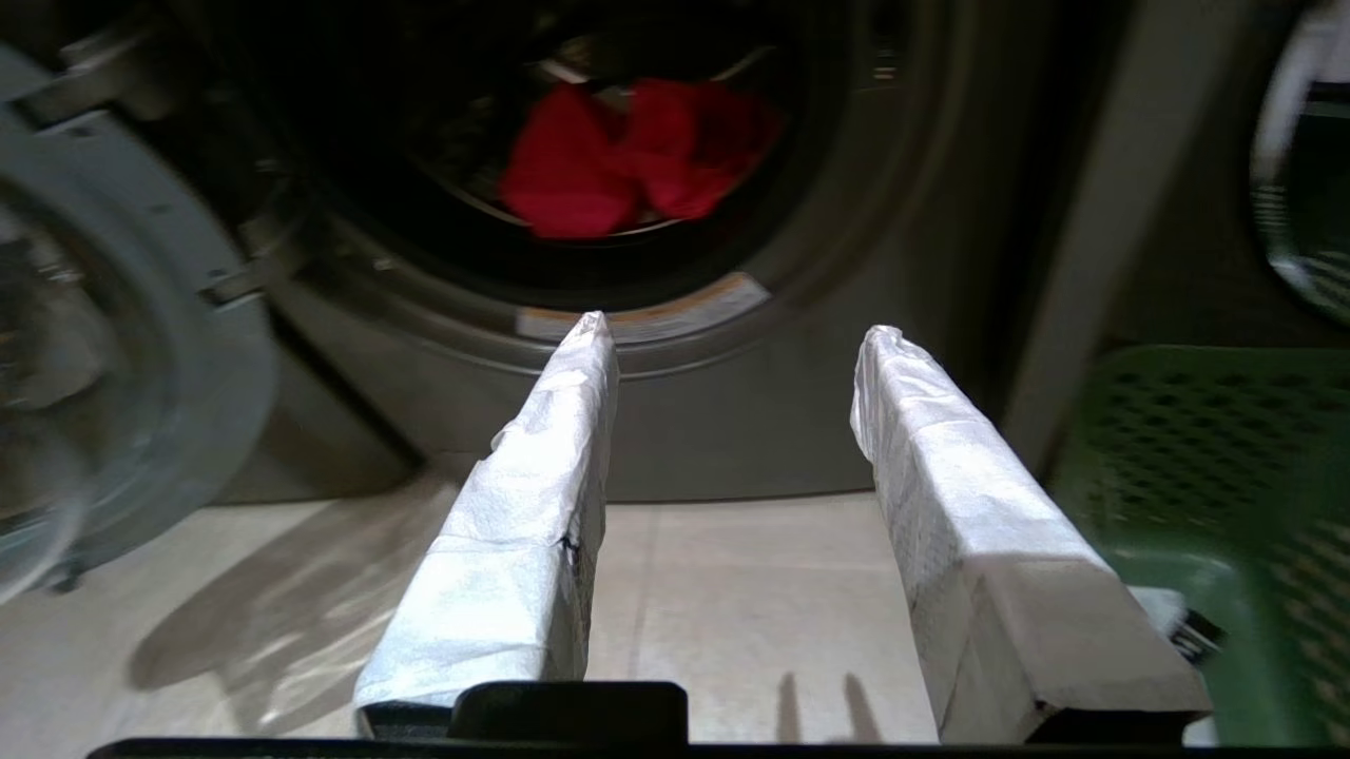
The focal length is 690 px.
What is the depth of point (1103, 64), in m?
0.41
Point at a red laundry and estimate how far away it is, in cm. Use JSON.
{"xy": [632, 159], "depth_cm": 63.0}
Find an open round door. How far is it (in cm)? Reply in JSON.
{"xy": [95, 370], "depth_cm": 50.2}
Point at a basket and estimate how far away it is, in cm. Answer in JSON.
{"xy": [1213, 452], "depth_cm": 64.5}
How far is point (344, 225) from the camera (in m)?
0.58
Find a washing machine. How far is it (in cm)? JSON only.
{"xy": [737, 432], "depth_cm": 73.8}
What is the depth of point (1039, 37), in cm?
42.4
